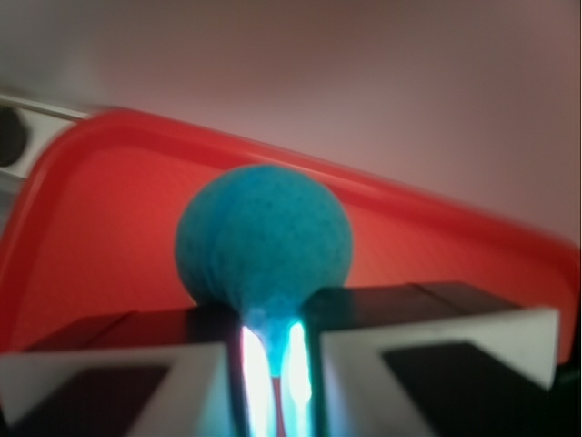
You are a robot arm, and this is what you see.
- How much distance separates the camera from point (449,214)? Measure in inches.
- 7.7 inches
- What depth does the camera see the red tray located at (83,228) at? Measure in inches.
- 7.1 inches
- What's the z-distance of point (92,177) from the camera? Measure in inches.
- 7.4 inches
- How far is point (33,258) from where the picture was taken? Measure in inches.
- 6.8 inches
- Kindly provide the distance between the red tray located at (83,228) and point (365,263). Measure in inches.
- 7.1 inches
